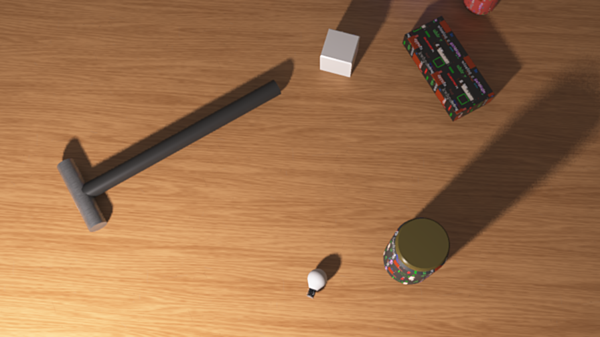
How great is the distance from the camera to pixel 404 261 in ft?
2.635

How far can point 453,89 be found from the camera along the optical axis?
974 mm

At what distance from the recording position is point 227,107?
97.9 cm

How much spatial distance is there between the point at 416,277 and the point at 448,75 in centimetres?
31.6

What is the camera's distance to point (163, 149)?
963 millimetres

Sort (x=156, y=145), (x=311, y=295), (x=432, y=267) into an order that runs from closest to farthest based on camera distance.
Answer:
(x=432, y=267)
(x=311, y=295)
(x=156, y=145)

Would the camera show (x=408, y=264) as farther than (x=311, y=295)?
No

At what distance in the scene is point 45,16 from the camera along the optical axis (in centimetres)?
105.5

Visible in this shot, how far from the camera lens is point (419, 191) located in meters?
0.963

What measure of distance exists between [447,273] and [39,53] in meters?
0.704

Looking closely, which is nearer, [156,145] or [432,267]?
[432,267]

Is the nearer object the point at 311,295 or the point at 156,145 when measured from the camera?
the point at 311,295

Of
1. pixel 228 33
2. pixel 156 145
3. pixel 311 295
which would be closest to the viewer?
pixel 311 295

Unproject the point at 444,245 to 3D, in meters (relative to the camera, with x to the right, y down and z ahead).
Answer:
(0.176, 0.093, 0.806)

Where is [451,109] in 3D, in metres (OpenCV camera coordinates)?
(0.222, -0.087, 0.973)

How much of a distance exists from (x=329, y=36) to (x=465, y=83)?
0.696 ft

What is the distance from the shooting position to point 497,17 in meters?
1.039

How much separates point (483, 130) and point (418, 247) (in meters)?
0.271

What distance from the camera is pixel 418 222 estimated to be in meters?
0.815

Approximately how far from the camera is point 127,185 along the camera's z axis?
0.974 m

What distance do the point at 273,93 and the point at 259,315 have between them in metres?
0.324

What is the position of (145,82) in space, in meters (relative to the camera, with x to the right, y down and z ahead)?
(-0.237, -0.132, 1.020)

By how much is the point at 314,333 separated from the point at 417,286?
0.518 ft
